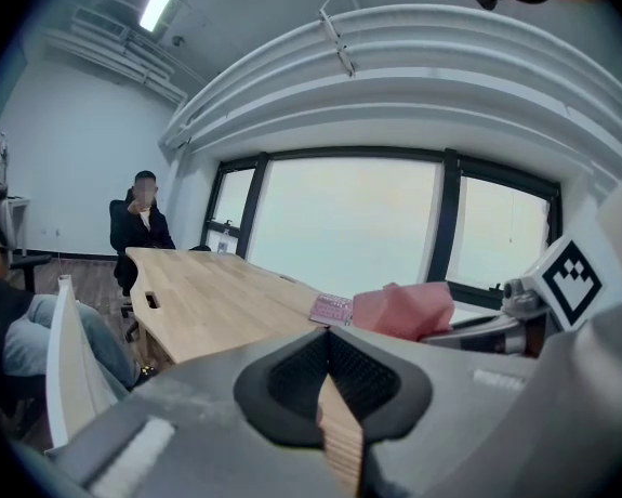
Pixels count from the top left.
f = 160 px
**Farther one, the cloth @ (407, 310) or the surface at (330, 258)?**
The surface at (330, 258)

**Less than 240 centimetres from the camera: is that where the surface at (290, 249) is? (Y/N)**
Y

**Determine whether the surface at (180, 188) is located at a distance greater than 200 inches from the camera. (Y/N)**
N

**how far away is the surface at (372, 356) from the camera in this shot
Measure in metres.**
0.067 metres

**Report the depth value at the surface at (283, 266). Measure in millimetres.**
1445 millimetres

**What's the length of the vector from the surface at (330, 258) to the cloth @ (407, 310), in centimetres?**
108.4 centimetres

